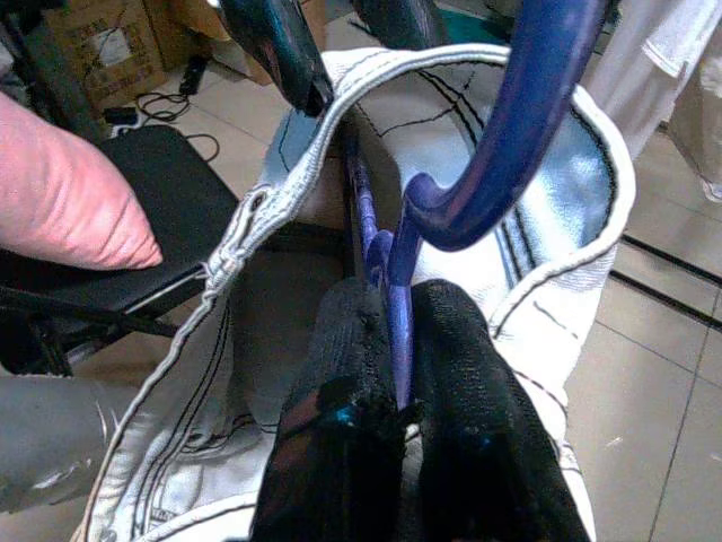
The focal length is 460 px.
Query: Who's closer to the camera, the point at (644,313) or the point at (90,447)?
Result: The point at (90,447).
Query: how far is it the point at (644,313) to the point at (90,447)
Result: Roughly 107.8cm in a straight line.
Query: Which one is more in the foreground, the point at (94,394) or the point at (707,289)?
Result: That's the point at (94,394).
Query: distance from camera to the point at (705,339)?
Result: Depth: 98.5cm.
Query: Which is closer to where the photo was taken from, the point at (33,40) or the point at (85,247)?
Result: Closer: the point at (85,247)
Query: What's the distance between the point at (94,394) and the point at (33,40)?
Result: Close to 96.8cm.
